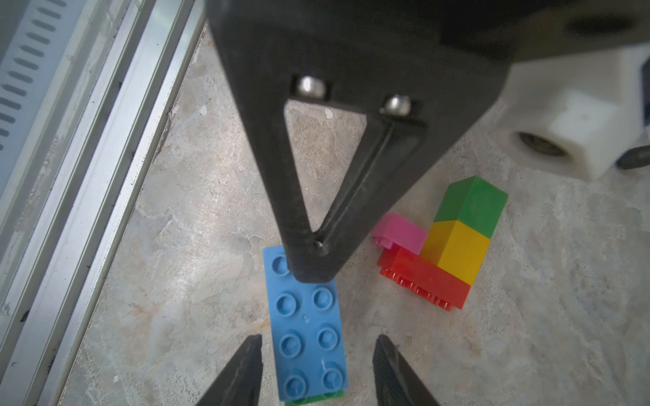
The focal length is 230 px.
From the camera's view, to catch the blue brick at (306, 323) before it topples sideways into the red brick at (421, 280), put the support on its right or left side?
Right
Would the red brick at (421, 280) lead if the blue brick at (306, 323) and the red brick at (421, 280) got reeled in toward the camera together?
No
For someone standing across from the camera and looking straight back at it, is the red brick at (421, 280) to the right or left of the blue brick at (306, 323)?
Left
